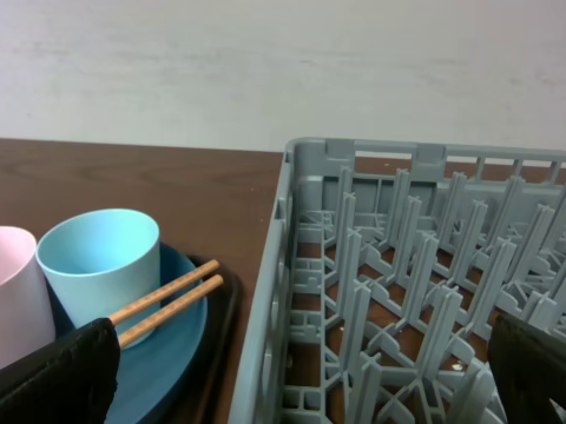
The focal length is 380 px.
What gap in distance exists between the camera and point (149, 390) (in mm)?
256

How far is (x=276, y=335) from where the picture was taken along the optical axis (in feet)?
0.702

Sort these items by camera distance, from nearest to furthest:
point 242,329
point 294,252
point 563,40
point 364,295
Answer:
point 364,295 < point 242,329 < point 294,252 < point 563,40

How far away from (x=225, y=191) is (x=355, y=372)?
0.302 m

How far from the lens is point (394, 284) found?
1.120ft

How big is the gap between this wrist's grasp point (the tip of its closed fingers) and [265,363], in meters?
0.090

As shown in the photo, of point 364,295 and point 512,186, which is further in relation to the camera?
point 512,186

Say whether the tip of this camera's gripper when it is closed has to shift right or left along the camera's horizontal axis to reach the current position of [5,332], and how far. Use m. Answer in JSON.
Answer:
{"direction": "left", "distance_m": 0.170}

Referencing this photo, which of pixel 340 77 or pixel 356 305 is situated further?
pixel 340 77

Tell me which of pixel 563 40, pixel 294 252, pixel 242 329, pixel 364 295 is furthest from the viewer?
pixel 563 40

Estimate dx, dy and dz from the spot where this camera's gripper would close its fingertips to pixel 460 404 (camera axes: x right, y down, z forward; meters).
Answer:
(0.086, 0.062, 0.093)

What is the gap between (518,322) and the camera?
0.280ft

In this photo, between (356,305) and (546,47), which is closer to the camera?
(356,305)

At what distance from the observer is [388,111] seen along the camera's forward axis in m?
0.552

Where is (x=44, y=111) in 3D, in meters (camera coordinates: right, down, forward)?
(-0.377, -0.159, 0.612)

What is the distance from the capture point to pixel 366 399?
0.187m

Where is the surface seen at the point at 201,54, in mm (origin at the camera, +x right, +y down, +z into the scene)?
(-115, -222, 541)

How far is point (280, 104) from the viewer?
56.5 centimetres

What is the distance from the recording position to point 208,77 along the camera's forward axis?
0.556 metres

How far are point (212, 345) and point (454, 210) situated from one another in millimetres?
270

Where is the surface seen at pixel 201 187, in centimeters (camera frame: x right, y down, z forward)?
(-10.6, -3.2, 50.3)

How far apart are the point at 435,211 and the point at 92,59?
0.518 metres

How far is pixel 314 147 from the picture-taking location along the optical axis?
0.385 meters

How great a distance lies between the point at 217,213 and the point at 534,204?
1.112 ft

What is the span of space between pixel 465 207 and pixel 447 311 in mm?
203

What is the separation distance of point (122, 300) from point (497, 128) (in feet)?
1.785

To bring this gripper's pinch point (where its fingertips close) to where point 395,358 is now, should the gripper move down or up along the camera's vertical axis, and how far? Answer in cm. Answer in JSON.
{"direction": "down", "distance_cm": 7.0}
